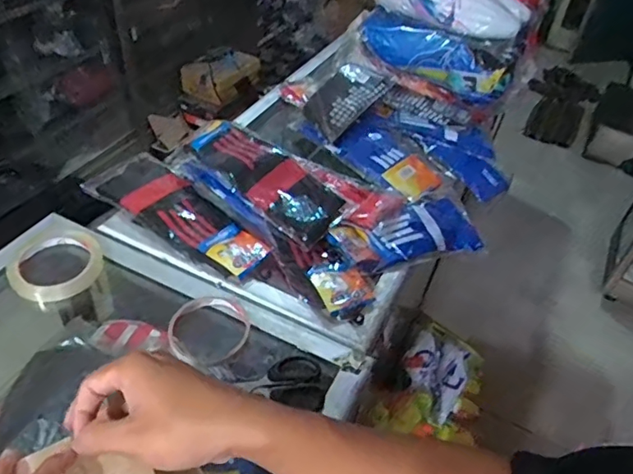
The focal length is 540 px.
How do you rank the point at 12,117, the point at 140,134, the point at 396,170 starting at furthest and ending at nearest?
the point at 140,134 → the point at 12,117 → the point at 396,170

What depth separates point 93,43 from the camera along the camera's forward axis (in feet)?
6.854

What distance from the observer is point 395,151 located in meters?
0.842

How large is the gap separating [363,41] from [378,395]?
83.8cm

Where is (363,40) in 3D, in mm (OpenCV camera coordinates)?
(84, -351, 969)

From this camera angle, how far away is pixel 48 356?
64.8 cm

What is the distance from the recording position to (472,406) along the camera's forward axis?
1.550 m

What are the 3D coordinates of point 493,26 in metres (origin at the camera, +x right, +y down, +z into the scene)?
(0.278, -0.330, 0.849)

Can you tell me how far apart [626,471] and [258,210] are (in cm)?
47.1

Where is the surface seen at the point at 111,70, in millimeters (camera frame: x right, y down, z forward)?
(-843, -687, 2238)

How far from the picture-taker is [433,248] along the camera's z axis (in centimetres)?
73.3

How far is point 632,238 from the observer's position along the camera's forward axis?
1.916m

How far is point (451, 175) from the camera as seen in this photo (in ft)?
2.749

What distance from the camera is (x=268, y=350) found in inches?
22.50

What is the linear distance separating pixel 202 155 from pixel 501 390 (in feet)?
5.886

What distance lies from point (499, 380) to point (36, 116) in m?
2.007

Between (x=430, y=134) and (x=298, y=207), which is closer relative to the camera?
(x=298, y=207)

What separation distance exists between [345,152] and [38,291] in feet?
1.543

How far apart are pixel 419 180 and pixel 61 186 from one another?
56.12 inches

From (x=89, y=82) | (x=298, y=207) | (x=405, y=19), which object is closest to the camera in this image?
(x=298, y=207)

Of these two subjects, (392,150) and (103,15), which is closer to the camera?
(392,150)

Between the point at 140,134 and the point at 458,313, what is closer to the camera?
the point at 458,313

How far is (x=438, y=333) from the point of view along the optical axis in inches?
66.12
